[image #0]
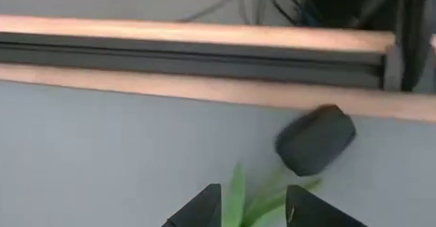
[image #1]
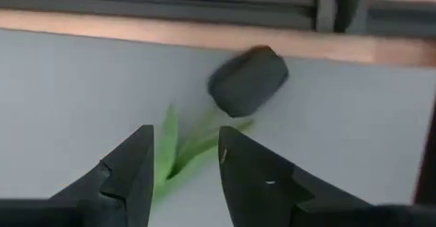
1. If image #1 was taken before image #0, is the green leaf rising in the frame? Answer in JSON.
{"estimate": "no"}
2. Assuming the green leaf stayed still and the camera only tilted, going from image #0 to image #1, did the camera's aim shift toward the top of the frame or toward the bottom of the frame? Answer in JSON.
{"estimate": "toward the bottom of the frame"}
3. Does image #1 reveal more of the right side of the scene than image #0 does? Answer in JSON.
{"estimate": "yes"}
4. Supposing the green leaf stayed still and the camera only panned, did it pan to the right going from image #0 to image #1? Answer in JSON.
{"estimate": "yes"}
